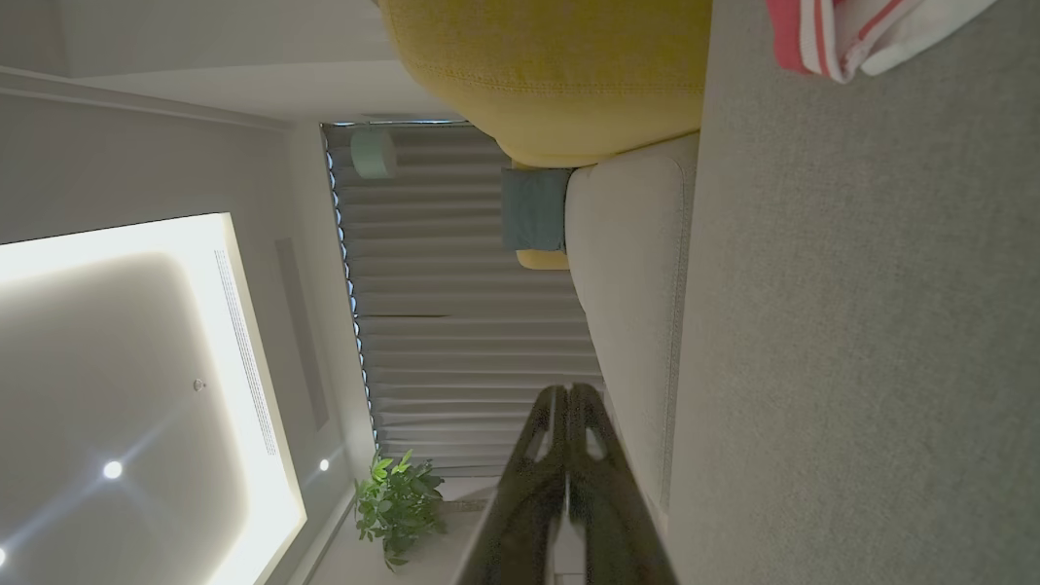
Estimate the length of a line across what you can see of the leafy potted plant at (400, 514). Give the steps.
Physical span ≈ 74.2 cm
Opposite edges: (398, 463), (402, 564)
Apparent span = √((402 − 398)² + (564 − 463)²) = 101 px
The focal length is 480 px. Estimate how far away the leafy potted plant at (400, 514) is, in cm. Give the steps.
Distance from the camera = focal length × physical span / apparent span = 480 × 74.2 / 101 = 352.6 cm
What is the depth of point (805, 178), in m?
0.207
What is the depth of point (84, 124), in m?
1.854
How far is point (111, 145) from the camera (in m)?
1.996
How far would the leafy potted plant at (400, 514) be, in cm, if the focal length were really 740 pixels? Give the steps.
Distance from the camera = focal length × physical span / apparent span = 740 × 74.2 / 101 = 543.6 cm
